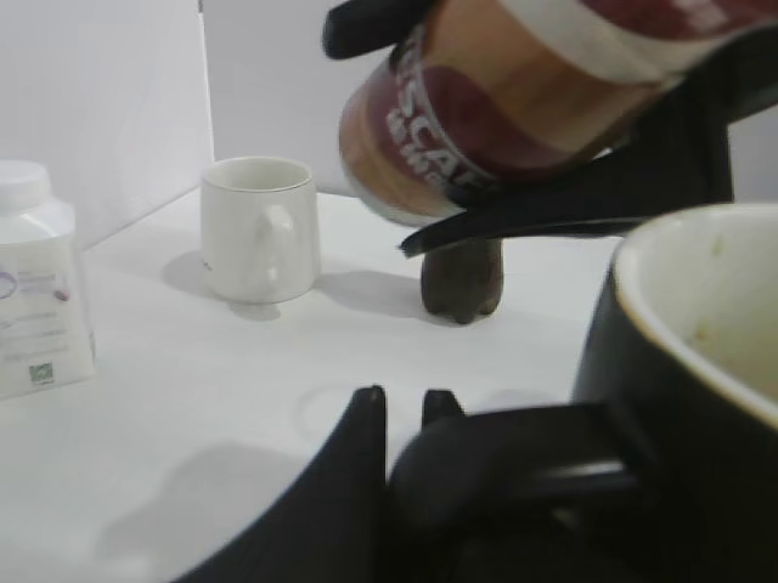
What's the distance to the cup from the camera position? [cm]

6.7

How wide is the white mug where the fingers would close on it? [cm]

8.4

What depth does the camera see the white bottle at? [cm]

31.2

